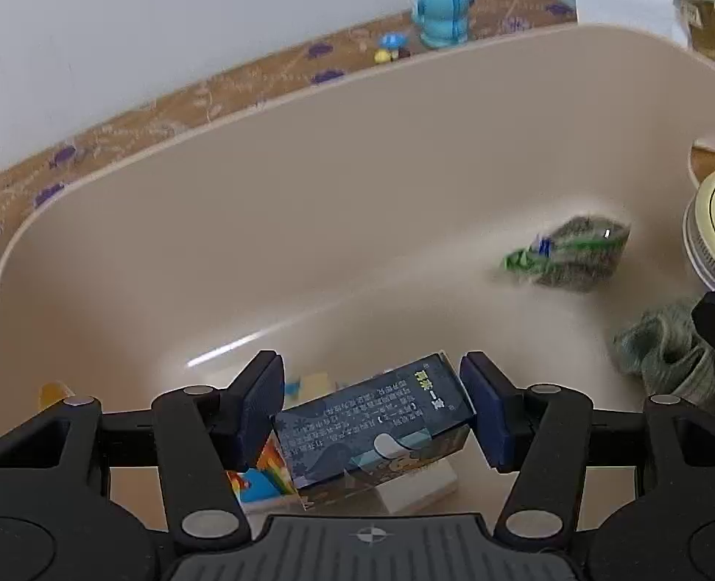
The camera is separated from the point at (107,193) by 7.7 in.
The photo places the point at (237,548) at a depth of 2.4 in.
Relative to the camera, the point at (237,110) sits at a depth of 16.6 in.
